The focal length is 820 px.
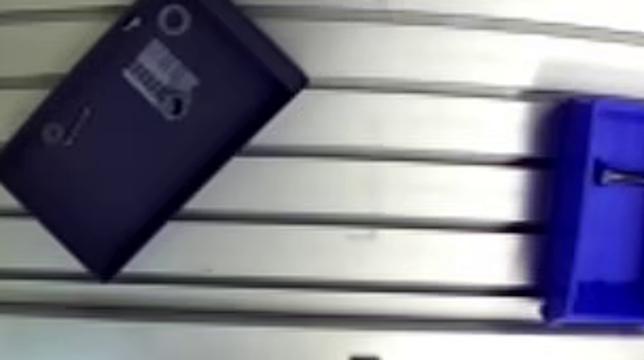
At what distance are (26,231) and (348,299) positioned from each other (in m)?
0.254

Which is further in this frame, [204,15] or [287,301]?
[287,301]

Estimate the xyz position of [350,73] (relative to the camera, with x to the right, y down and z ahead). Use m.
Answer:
(0.020, -0.077, 0.580)

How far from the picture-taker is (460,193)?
0.595 m

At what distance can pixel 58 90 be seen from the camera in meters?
0.558

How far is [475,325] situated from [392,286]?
71 mm

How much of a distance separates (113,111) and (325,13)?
16.8 centimetres

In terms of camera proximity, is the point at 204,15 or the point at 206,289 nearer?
the point at 204,15

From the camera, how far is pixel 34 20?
1.889 ft

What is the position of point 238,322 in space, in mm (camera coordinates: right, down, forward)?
(-63, 107, 602)

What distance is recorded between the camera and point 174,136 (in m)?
0.583

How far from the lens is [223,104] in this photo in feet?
1.901

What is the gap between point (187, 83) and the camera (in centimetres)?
57.6

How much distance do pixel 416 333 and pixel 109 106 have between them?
11.11 inches

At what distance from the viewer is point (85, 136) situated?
582 millimetres

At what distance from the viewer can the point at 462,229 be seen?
604mm

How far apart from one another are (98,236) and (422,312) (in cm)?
25.2

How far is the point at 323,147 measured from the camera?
592mm

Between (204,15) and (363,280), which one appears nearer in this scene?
(204,15)

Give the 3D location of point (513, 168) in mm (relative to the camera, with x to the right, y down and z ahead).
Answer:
(143, -10, 597)

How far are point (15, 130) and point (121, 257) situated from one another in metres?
0.128
